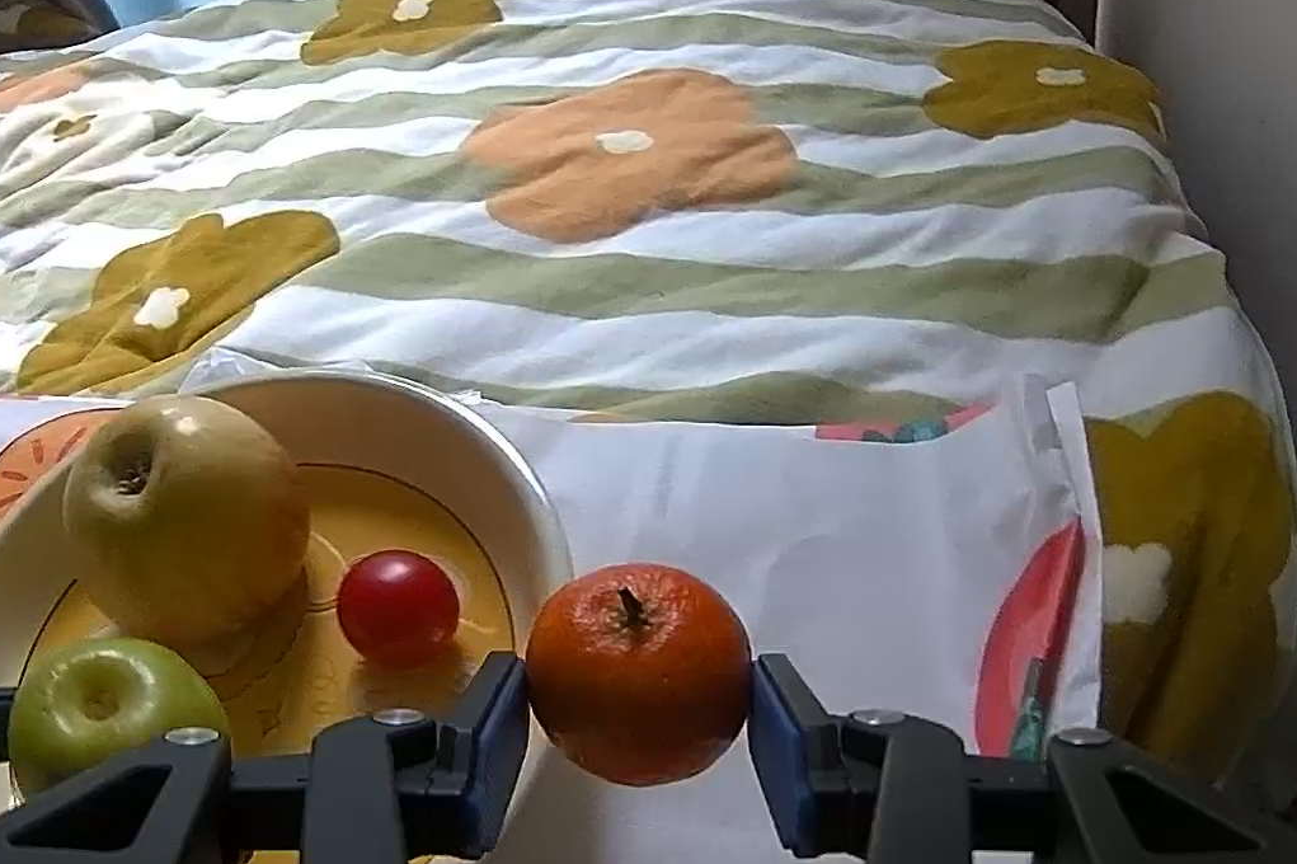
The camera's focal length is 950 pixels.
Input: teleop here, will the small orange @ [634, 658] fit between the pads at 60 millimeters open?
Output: yes
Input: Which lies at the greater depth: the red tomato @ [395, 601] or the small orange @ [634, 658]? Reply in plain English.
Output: As for the red tomato @ [395, 601] and the small orange @ [634, 658], the farther away is the red tomato.
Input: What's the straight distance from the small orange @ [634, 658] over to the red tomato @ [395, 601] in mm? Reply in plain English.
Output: The segment joining the small orange @ [634, 658] and the red tomato @ [395, 601] has a length of 121 millimeters.
